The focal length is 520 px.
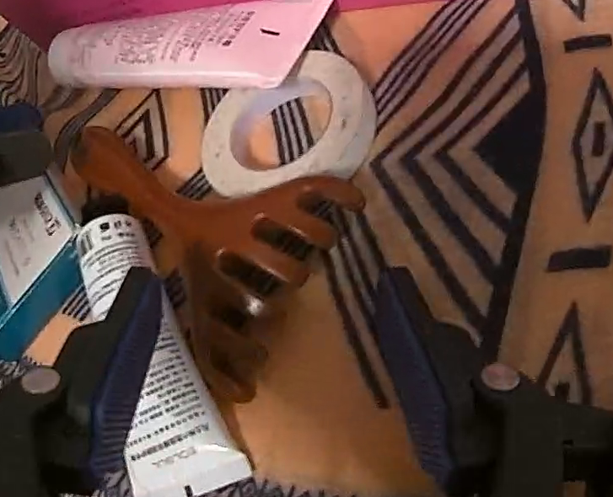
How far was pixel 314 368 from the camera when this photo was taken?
5.23 inches

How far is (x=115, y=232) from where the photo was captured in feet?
0.521

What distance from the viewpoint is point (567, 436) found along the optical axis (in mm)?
72

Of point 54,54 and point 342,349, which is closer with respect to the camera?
point 342,349

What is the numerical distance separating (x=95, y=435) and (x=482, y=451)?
0.057m

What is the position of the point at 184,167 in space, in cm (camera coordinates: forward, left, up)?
(18.8, 4.5, 3.0)

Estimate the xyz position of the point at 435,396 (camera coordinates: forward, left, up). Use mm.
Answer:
(81, -21, -25)

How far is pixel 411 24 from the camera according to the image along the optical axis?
0.167 metres

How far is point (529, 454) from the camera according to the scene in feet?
0.216

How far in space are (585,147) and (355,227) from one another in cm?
6.7

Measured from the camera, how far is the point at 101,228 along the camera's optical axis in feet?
0.522

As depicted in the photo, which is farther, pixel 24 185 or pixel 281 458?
pixel 24 185

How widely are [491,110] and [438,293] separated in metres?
0.055

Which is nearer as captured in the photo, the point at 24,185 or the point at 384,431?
the point at 384,431

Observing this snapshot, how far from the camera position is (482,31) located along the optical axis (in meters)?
0.152

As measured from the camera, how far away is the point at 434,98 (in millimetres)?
150

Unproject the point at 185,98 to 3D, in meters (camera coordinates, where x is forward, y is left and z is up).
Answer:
(0.205, 0.051, 0.062)

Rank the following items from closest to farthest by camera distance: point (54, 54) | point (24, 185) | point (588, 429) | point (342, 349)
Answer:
1. point (588, 429)
2. point (342, 349)
3. point (24, 185)
4. point (54, 54)

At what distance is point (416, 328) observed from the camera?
0.321 feet

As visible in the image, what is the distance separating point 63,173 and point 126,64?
64 millimetres

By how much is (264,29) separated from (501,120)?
9.0 cm

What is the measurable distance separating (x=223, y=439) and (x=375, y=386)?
4.2 cm

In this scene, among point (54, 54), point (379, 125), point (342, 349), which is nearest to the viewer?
point (342, 349)
